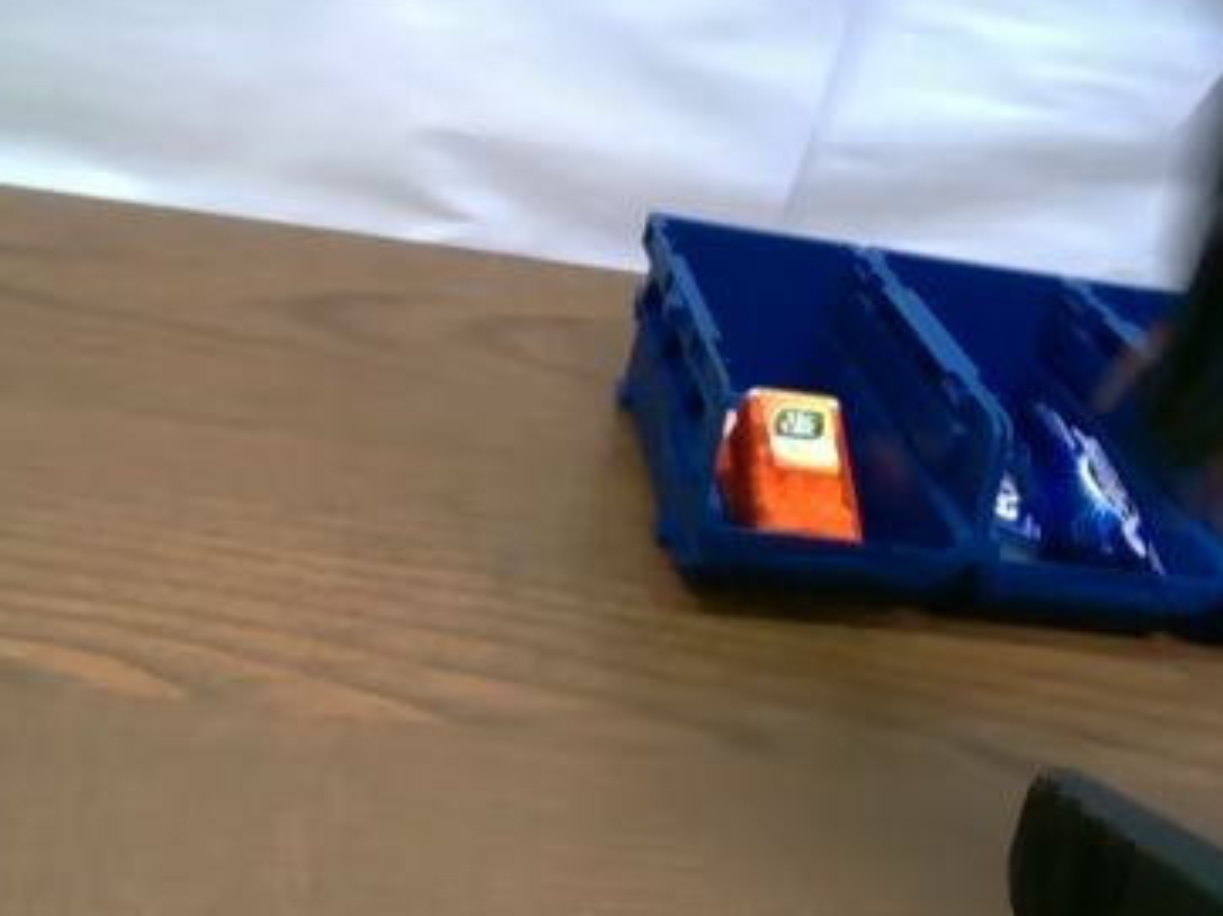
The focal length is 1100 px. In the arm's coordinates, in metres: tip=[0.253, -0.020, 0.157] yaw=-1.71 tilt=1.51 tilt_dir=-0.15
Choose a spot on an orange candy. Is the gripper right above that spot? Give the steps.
Orange candy: at (792, 461)
Where the gripper would land: below the picture
Offset right in the picture ≈ 0.121 m
Offset up in the picture ≈ 0.272 m
Picture right, in the arm's axes = (cos(yaw), sin(yaw)) = (cos(-1.71), sin(-1.71)) = (-0.139, -0.990)
Picture up, in the arm's axes = (-sin(yaw), cos(yaw)) = (0.990, -0.139)
Move = offset right × picture right + offset up × picture up = 0.121 × (-0.139, -0.990) + 0.272 × (0.990, -0.139) = (0.252, -0.158) m
Target = tip + move = (0.253, -0.020) + (0.252, -0.158) = (0.505, -0.178) m
Length of the move = √(0.252² + (-0.158)²) = 0.297 m
Lined up (within 0.02 m)? 0.297 ≥ 0.02, so no
